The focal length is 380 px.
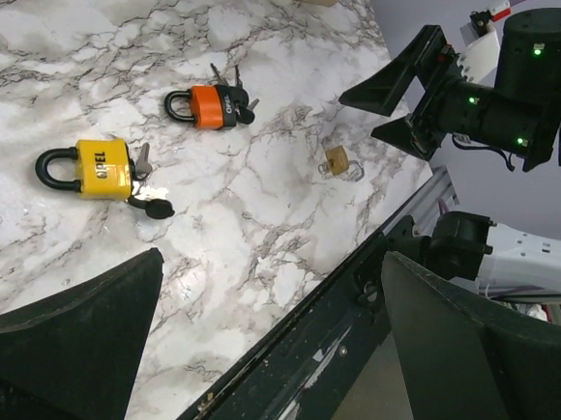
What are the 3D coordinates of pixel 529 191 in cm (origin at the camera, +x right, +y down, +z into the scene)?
(48.1, -3.6, 71.6)

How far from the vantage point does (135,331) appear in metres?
0.13

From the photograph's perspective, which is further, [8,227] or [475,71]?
[475,71]

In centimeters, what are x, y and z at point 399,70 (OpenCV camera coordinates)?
(12.8, -15.0, 40.2)

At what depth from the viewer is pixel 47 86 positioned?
0.30 metres

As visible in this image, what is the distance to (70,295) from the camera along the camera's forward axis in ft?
0.32

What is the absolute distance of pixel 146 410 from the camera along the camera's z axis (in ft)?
1.02

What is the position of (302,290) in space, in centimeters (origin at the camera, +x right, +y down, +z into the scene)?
(2.6, 9.7, 45.6)

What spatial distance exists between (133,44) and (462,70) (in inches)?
13.61

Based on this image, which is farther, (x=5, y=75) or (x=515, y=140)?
(x=515, y=140)

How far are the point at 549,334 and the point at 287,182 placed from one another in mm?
410

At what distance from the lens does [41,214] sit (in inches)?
11.20

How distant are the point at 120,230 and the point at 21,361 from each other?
265 millimetres

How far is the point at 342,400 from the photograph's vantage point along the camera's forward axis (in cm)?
46.9

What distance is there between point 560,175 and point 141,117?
717 millimetres

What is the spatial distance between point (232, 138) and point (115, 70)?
13.3 centimetres

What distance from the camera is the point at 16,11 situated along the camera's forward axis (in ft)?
0.98

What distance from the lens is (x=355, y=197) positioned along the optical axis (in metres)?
0.56

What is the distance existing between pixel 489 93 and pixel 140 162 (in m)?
0.34

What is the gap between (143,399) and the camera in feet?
1.02

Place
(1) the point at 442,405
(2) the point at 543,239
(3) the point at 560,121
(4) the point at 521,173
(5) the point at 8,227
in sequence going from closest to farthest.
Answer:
(1) the point at 442,405
(5) the point at 8,227
(3) the point at 560,121
(2) the point at 543,239
(4) the point at 521,173

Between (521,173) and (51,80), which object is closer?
(51,80)

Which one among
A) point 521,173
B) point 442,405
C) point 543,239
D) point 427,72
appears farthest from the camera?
point 521,173
